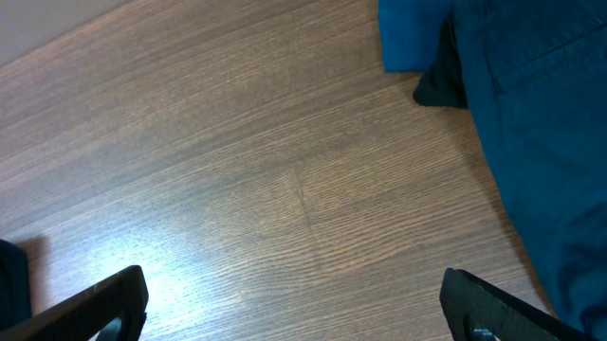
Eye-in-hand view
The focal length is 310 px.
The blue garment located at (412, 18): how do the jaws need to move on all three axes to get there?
Right 100 millimetres / up 81 millimetres / forward 241 millimetres
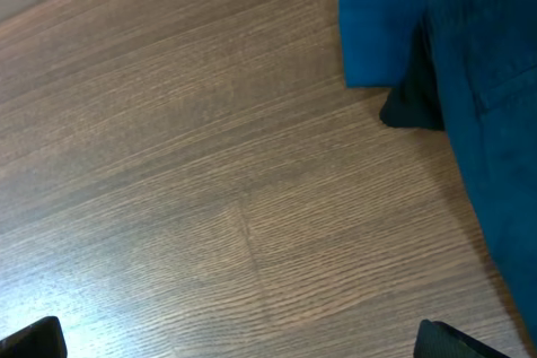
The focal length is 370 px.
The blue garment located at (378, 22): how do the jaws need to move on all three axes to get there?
Right 99 millimetres / up 81 millimetres / forward 242 millimetres
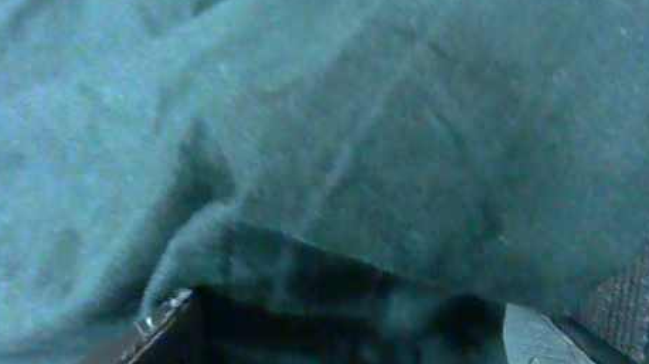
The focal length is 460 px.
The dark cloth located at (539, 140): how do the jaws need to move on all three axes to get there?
Right 31 millimetres / up 37 millimetres / forward 4 millimetres
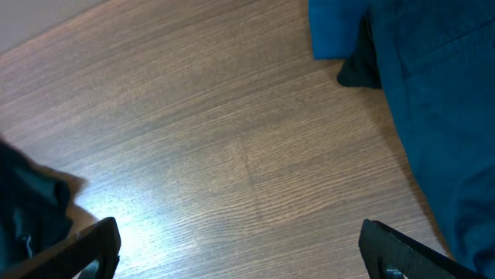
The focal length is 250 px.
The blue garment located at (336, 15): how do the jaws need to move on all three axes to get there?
Right 100 millimetres / up 81 millimetres / forward 241 millimetres
